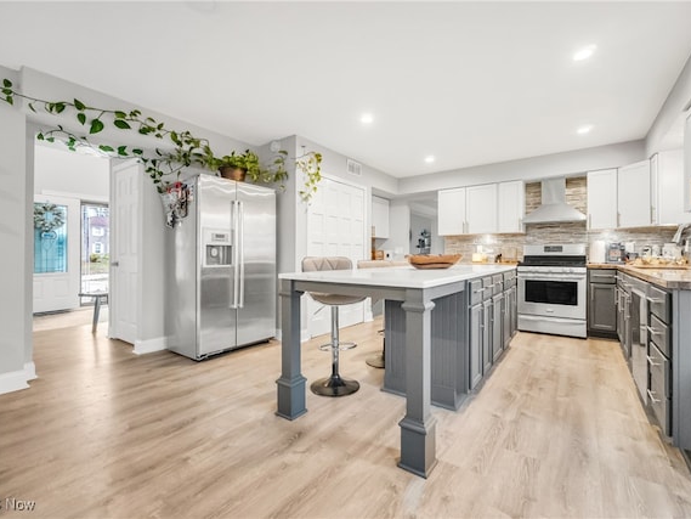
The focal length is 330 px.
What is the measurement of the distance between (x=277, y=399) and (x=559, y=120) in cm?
391

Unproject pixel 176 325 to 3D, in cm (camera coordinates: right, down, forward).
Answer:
(-179, 70, 357)

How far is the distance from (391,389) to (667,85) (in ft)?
11.4

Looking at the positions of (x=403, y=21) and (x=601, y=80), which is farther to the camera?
(x=601, y=80)

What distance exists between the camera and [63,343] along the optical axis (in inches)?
157

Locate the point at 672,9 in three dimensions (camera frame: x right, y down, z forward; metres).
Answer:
(1.94, -1.48, 1.89)

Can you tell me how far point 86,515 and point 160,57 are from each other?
277 cm

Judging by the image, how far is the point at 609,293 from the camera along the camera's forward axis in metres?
3.84

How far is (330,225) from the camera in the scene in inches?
178

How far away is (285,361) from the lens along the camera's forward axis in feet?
6.93

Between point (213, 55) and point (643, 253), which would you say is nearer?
point (213, 55)

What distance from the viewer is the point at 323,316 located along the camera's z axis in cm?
440

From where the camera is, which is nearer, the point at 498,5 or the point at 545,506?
the point at 545,506

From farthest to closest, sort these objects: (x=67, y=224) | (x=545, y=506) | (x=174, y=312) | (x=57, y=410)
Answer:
(x=67, y=224) → (x=174, y=312) → (x=57, y=410) → (x=545, y=506)

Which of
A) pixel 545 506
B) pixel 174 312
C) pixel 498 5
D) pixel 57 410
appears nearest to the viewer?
pixel 545 506

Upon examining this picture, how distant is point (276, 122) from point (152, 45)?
1.42m

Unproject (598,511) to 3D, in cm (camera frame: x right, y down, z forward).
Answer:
(102, 101, 129)

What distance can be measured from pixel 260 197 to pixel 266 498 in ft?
9.92

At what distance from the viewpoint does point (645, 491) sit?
4.57ft

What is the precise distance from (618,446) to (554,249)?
134 inches

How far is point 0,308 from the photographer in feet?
8.58

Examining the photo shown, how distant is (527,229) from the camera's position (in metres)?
5.01

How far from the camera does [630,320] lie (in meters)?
2.56
